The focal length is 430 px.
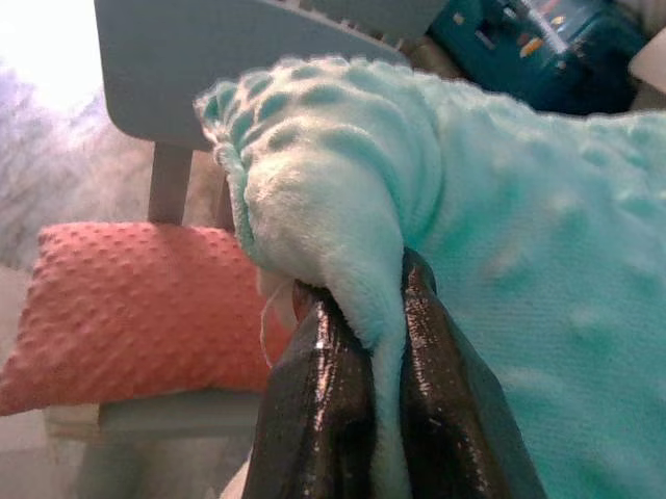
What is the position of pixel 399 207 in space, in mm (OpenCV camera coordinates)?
(14, -10, 97)

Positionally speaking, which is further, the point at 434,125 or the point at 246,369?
the point at 246,369

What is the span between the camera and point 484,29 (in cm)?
104.8

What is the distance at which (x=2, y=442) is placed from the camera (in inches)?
24.70

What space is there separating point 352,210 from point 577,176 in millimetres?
87

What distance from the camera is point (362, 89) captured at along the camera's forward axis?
0.119m

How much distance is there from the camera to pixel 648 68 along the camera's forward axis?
2.730ft

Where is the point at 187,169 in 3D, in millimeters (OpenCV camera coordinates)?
(-192, -105, 542)

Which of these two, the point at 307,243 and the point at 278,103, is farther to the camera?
the point at 278,103

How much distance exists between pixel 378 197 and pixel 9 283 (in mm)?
928

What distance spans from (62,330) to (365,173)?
17.57 inches

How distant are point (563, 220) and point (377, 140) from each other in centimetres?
5.6

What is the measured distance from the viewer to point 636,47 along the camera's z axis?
2.831ft

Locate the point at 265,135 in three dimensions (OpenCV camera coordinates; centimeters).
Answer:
(-1.8, -2.9, 10.7)

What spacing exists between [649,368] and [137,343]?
433 millimetres

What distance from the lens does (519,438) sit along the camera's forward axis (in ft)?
0.203

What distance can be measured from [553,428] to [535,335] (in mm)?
20

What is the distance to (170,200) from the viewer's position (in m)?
0.556

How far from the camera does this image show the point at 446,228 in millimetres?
109

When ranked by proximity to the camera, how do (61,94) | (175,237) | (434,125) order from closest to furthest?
1. (434,125)
2. (175,237)
3. (61,94)

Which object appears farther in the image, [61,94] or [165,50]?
[61,94]

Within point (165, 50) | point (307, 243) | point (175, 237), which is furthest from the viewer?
point (175, 237)

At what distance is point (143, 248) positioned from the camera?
1.620 feet
